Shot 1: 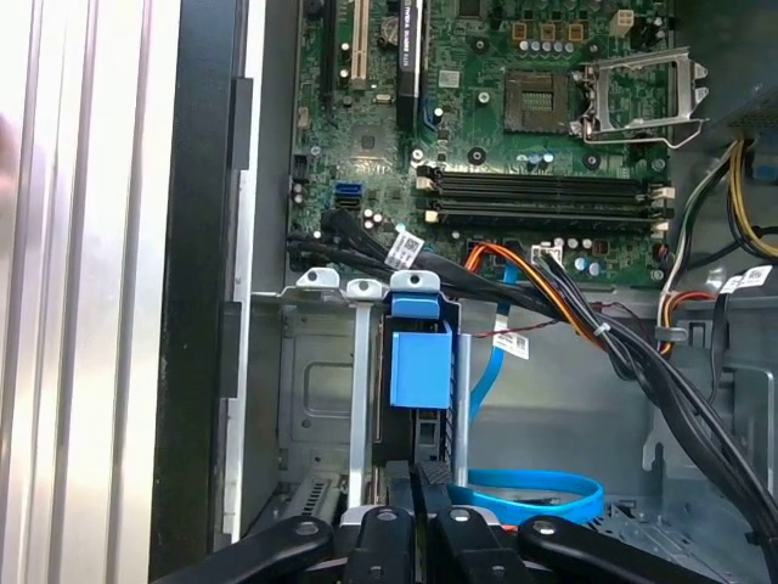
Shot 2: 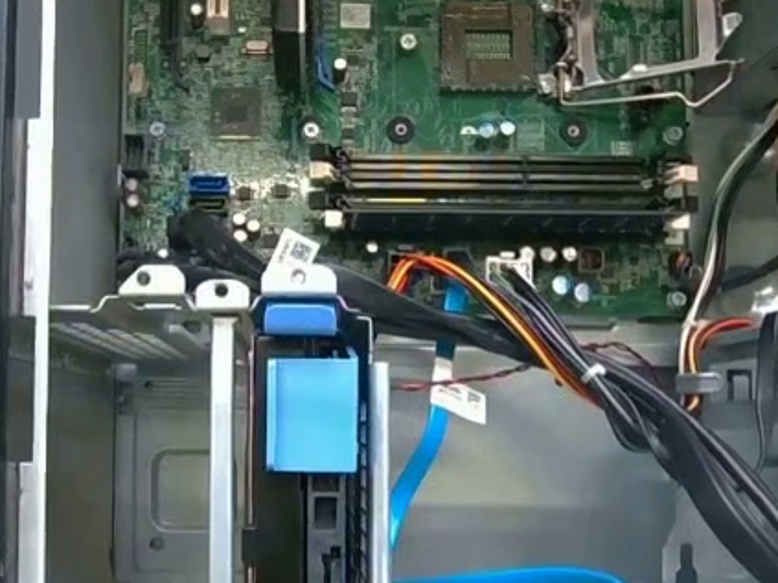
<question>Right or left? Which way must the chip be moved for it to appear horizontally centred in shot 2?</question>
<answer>Right</answer>
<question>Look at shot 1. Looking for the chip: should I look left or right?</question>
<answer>Right</answer>
